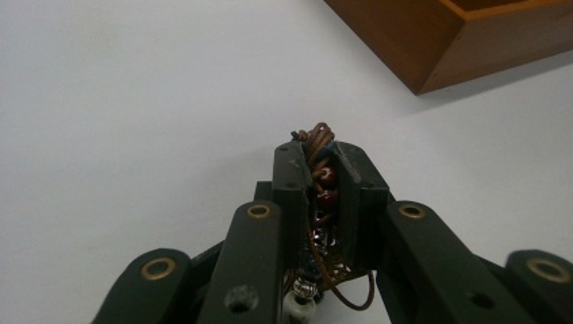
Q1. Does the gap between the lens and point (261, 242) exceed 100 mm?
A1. nope

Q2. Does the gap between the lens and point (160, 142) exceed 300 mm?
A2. nope

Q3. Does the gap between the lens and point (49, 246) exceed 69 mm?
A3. yep

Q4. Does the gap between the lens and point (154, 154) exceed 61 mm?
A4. yep

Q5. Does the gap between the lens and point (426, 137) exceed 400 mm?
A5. nope

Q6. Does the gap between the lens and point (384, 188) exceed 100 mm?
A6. nope

